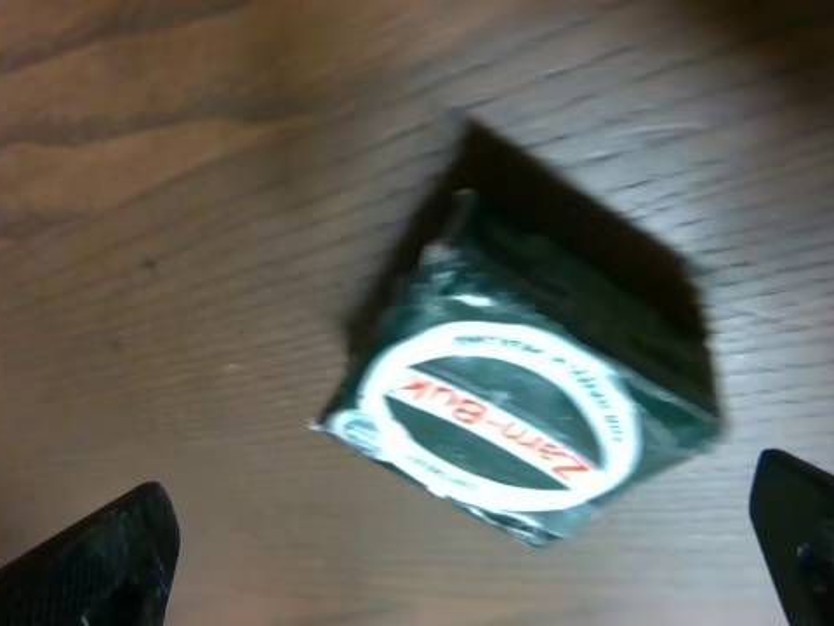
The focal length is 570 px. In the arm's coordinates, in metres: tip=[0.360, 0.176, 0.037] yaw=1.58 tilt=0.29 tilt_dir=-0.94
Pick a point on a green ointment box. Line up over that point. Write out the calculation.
Green ointment box: at (527, 392)
Where the gripper would land: (472, 425)
Error right in the image ≈ 0.009 m
Error up in the image ≈ 0.012 m
Image right, in the arm's axes = (cos(yaw), sin(yaw)) = (cos(1.58), sin(1.58)) = (-0.009, 1.000)
Image up, in the arm's axes = (-sin(yaw), cos(yaw)) = (-1.000, -0.009)
Move = error right × image right + error up × image up = 0.009 × (-0.009, 1.000) + 0.012 × (-1.000, -0.009) = (-0.012, 0.009) m
Goal = tip + move = (0.360, 0.176) + (-0.012, 0.009) = (0.348, 0.185) m
Distance to move = √((-0.012)² + 0.009²) = 0.015 m
Lined up before moving (within 0.02 m)? 0.015 < 0.02, so yes
